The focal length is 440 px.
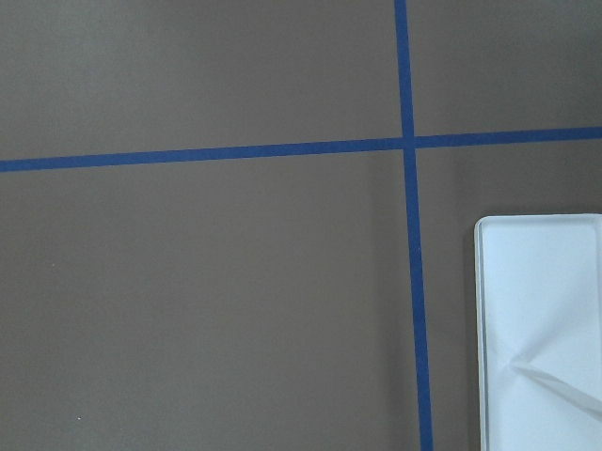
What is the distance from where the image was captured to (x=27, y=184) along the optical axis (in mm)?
381

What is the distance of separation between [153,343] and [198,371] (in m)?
0.044

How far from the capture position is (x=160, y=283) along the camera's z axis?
371 millimetres

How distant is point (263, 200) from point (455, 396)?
0.225 m

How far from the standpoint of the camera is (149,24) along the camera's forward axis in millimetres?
381

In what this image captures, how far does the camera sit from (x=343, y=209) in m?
0.366

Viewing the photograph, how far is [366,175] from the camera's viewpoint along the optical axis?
14.40 inches

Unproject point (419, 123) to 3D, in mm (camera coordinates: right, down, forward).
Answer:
(98, -87, 365)

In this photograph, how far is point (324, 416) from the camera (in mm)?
359

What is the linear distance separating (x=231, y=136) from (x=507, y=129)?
0.230m

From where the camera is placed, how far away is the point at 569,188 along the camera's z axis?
0.357m

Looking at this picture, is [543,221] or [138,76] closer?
[543,221]

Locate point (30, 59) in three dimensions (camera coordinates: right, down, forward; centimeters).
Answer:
(-24.0, -15.0, 38.6)

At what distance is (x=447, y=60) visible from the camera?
1.202 feet

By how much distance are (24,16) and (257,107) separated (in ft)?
0.745

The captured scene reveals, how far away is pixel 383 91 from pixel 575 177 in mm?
172

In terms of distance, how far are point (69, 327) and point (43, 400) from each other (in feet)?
0.217

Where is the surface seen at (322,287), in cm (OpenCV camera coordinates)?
(1.7, 4.9, 36.4)

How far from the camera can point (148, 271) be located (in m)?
0.372
